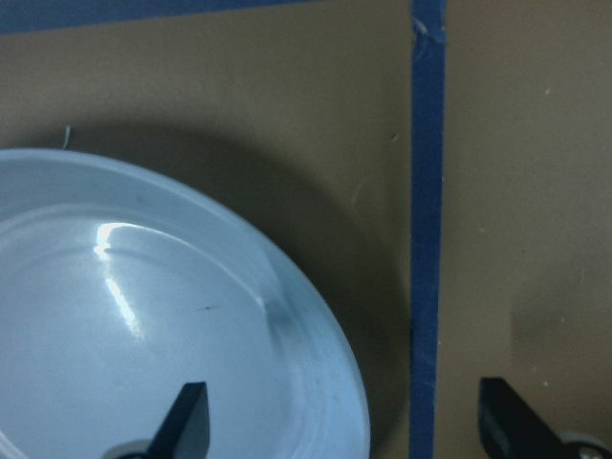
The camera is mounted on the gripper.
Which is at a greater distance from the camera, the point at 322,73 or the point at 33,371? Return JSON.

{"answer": "point at 33,371"}

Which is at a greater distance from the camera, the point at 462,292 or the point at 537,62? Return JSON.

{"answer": "point at 462,292"}

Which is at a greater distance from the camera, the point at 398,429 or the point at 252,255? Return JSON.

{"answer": "point at 398,429"}

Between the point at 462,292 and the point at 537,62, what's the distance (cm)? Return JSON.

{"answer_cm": 7.7}

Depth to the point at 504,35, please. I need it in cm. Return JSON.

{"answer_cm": 12.7}

